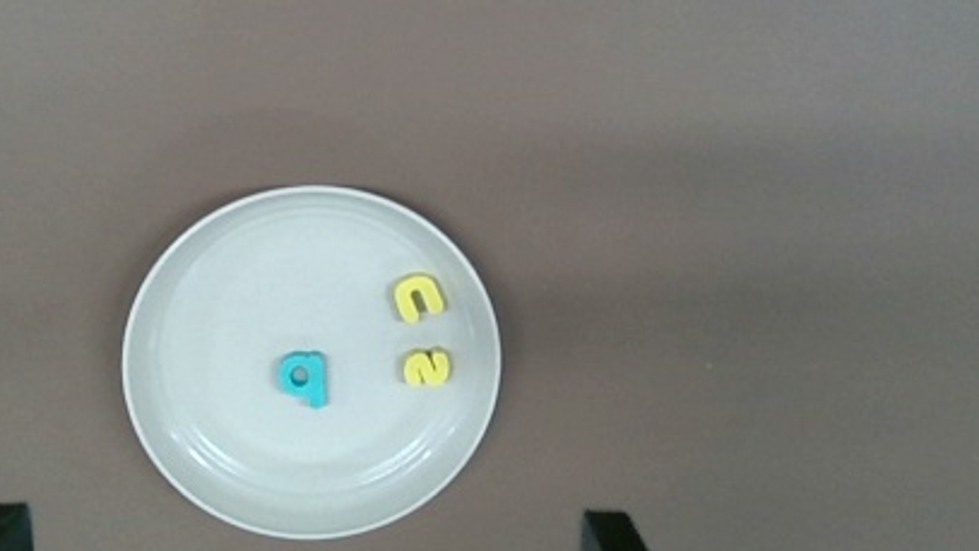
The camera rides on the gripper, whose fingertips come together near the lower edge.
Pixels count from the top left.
Q1. What's the left-right separation from the fingertips to the beige plate located at (205,441)?
A1. 8.0 centimeters left

Q2. would 60 centimeters of forward travel leave the gripper short of the beige plate located at (205,441)
(yes/no)
A2. No

